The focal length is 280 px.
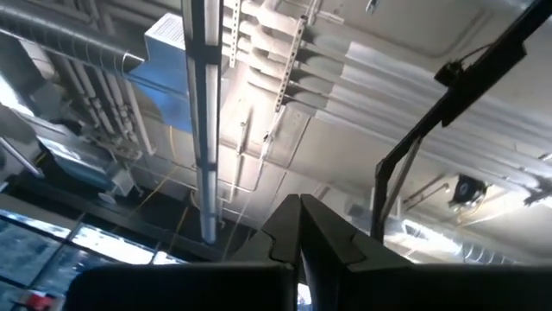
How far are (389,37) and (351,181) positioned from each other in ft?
5.888

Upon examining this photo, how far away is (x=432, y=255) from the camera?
3581 millimetres

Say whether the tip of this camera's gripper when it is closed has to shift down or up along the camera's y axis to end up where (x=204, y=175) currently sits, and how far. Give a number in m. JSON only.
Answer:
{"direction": "down", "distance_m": 0.158}

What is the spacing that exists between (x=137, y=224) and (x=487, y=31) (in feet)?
16.619

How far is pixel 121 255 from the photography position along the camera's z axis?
440.1 cm

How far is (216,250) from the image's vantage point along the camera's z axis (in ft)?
15.316

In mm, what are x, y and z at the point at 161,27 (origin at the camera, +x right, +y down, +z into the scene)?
(-855, -964, 2043)

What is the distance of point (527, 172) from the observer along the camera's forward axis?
2031mm

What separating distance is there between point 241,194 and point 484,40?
347.2cm

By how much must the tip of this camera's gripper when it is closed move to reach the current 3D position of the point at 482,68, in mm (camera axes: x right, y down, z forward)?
(473, -230, 542)

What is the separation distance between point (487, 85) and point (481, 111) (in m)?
1.302

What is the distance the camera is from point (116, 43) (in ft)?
7.180

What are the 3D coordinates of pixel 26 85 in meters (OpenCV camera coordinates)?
(-2.697, -0.774, 2.964)

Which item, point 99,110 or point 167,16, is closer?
point 167,16

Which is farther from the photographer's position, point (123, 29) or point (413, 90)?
point (123, 29)

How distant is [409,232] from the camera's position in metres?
3.288

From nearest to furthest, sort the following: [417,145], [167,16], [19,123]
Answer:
[417,145] → [167,16] → [19,123]

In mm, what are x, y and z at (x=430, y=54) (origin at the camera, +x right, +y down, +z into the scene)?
(1056, -712, 1911)

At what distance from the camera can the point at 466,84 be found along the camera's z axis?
0.691 meters

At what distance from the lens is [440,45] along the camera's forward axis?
6.065 feet

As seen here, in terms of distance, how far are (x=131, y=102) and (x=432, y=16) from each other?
3.176 metres

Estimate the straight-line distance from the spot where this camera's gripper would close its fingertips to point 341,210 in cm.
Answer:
368.9

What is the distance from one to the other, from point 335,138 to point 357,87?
1.028 metres

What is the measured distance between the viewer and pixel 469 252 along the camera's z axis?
3137mm

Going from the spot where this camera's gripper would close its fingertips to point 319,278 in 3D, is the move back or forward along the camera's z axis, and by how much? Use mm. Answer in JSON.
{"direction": "back", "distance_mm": 32}

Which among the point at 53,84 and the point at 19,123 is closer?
the point at 53,84

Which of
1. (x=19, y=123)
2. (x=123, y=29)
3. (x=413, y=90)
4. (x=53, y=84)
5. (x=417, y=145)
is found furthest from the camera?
(x=19, y=123)
